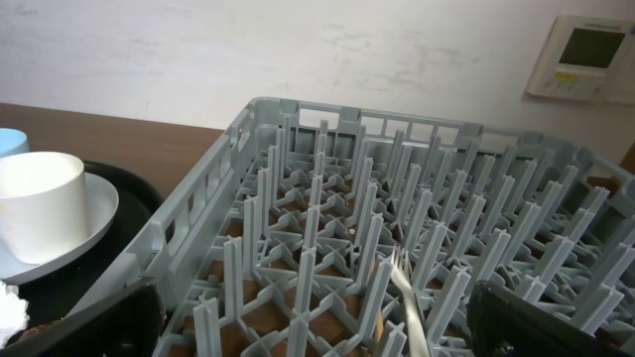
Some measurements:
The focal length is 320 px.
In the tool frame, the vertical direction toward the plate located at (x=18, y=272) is down.
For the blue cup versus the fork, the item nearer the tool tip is the fork.
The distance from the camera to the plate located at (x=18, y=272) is 0.279 metres.
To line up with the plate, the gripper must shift left.
